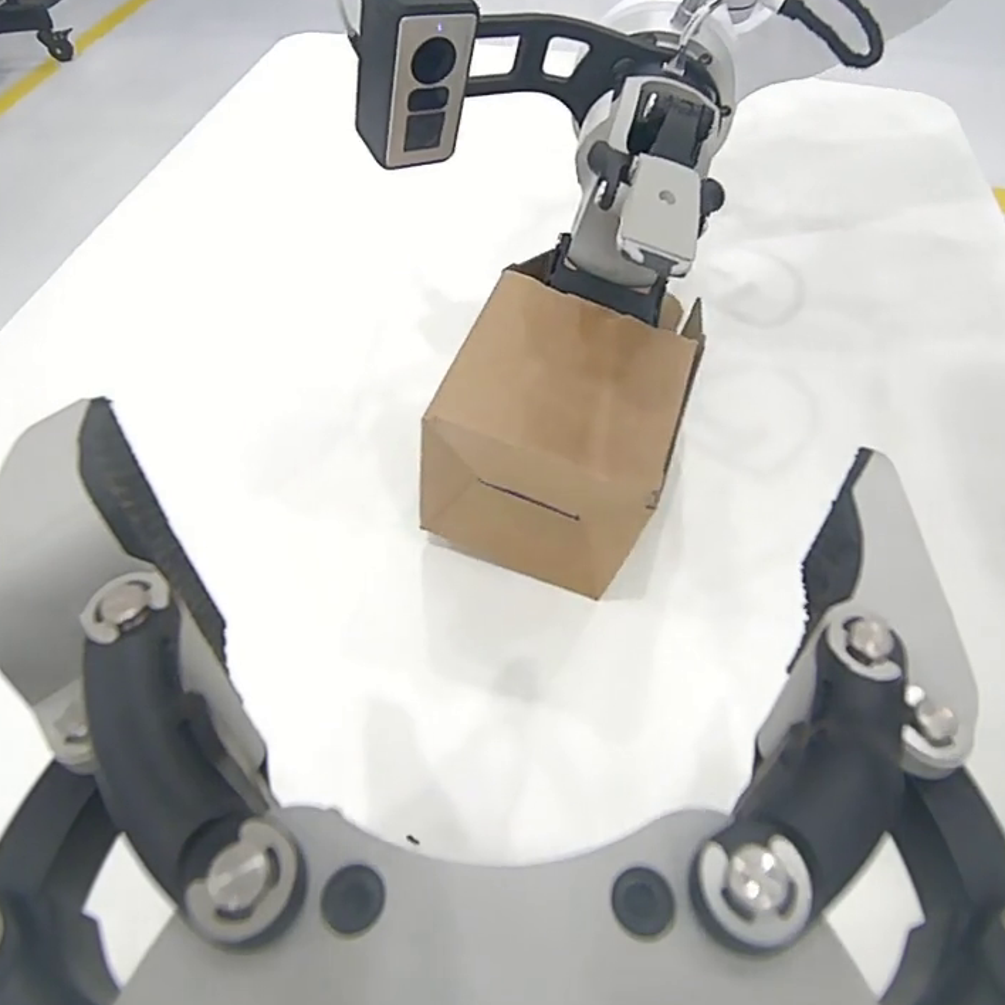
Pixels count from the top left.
Not the length, the width: how wide is the cardboard @ x=550, y=427?
To grasp the cardboard @ x=550, y=427, the gripper must open about 0.080 m.
